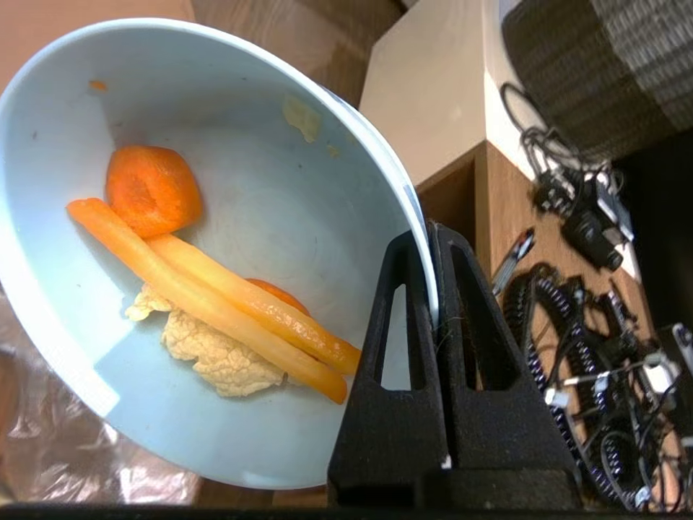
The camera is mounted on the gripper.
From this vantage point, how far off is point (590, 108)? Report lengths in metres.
0.595 metres.

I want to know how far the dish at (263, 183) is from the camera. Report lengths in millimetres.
154 millimetres.

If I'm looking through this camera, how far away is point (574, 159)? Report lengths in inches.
24.8 inches.

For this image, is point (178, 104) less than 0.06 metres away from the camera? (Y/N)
N.

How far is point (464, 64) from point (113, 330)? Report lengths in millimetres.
614 millimetres.

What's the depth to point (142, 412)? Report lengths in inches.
6.2 inches.

